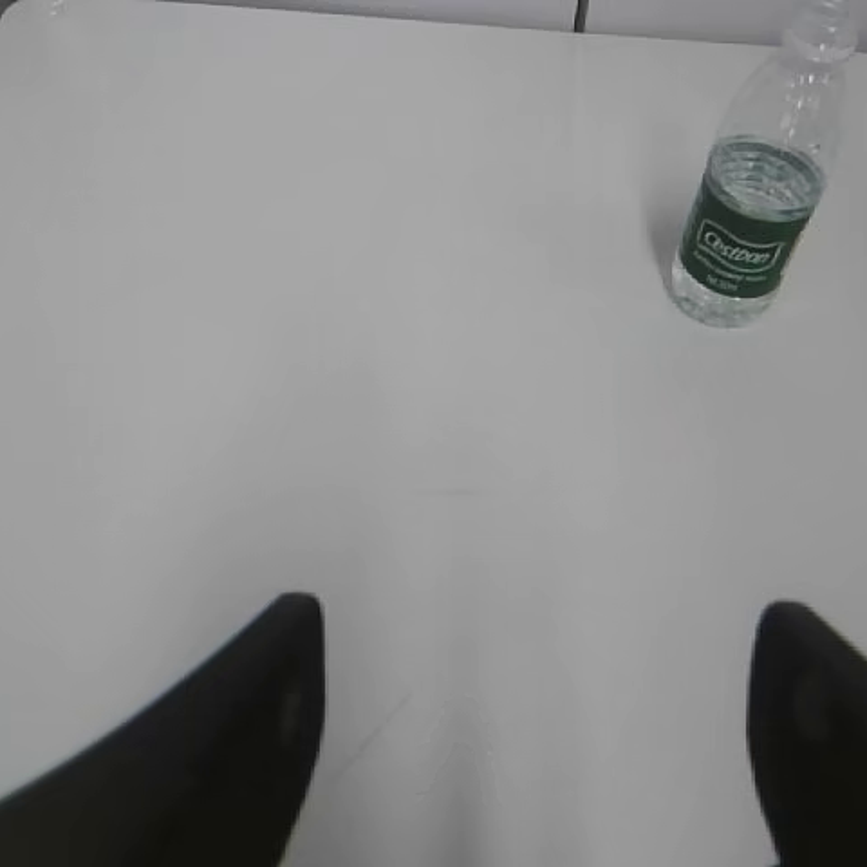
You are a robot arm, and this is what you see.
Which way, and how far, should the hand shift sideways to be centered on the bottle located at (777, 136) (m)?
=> right: 0.109 m
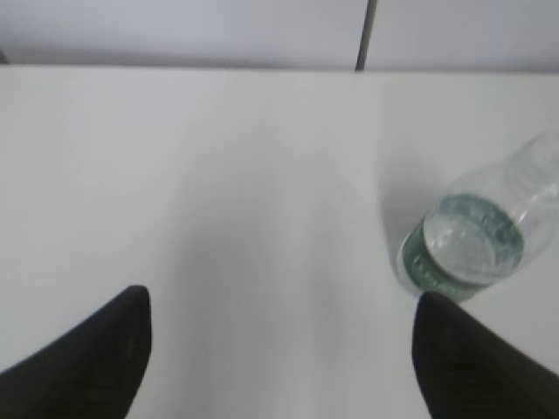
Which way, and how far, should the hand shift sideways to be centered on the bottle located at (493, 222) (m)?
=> right: 0.112 m
